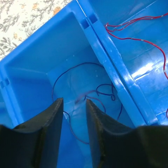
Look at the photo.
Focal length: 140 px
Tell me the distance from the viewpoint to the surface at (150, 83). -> roughly 9.3 inches
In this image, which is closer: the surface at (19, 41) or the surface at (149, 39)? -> the surface at (149, 39)
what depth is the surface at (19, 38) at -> roughly 13.3 inches
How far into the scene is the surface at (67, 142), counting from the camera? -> roughly 9.9 inches
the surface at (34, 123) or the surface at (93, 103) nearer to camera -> the surface at (34, 123)
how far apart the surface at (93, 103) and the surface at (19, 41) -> roughly 11.9 inches
